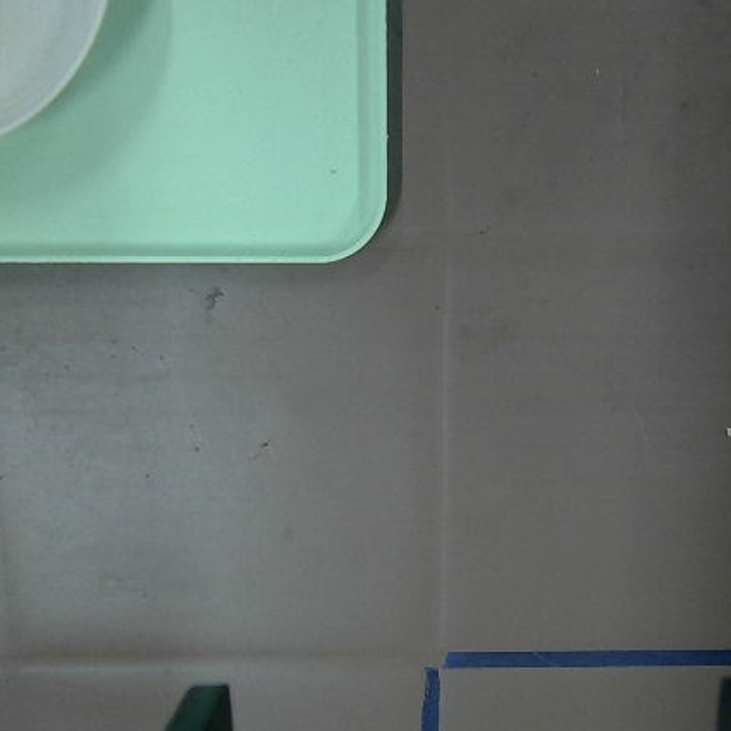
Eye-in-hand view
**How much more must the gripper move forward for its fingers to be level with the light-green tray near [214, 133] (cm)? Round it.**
25 centimeters

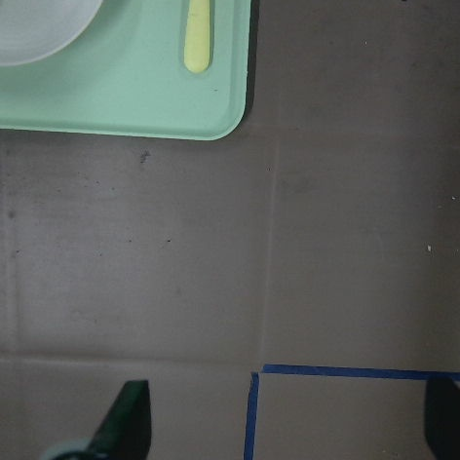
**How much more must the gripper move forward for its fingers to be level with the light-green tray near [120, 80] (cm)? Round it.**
25 centimeters

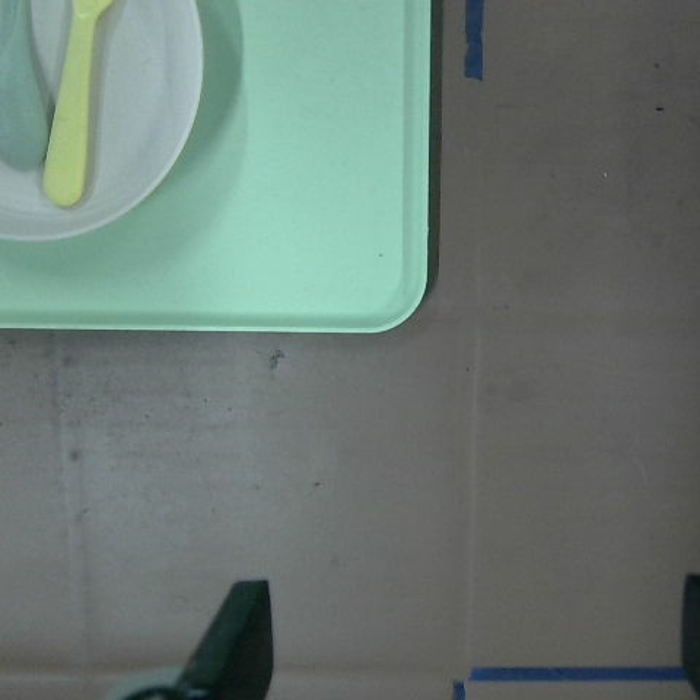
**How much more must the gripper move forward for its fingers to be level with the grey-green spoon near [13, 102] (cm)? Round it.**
22 centimeters

